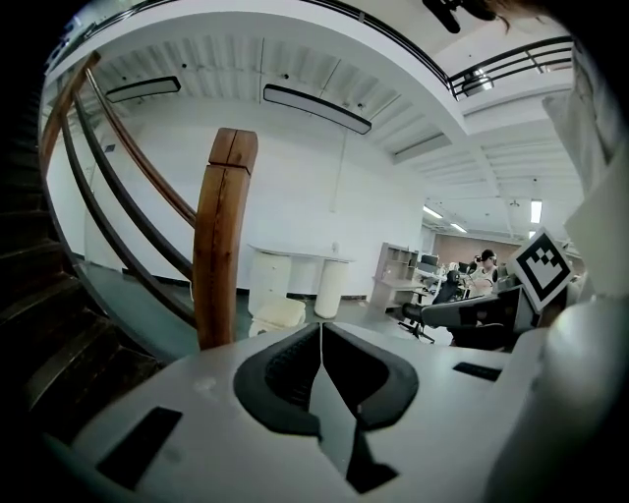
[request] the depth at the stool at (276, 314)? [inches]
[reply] 33.7 in
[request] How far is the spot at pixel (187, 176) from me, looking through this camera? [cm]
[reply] 129.4 cm
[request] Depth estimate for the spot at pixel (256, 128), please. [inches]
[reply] 56.8 in
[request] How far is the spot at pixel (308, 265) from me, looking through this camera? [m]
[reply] 1.937 m
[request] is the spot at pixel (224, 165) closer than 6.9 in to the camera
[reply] no
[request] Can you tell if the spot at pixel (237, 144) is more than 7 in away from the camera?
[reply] yes
